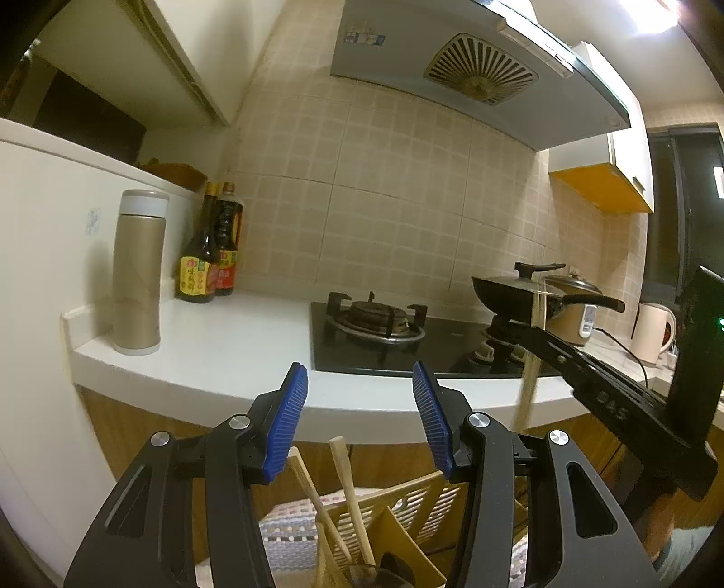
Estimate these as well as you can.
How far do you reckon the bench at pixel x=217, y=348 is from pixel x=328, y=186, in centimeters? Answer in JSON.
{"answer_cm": 61.2}

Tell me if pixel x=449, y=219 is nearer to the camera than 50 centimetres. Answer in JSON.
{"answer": false}

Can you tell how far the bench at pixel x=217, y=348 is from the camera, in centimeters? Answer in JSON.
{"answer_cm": 35.4}

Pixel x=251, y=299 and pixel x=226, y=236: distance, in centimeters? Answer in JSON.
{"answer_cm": 17.5}

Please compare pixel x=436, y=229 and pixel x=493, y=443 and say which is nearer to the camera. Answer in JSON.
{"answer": "pixel x=493, y=443"}

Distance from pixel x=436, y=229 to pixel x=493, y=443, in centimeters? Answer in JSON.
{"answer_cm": 88.5}

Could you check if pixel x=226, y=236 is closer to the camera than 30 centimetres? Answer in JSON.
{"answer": false}

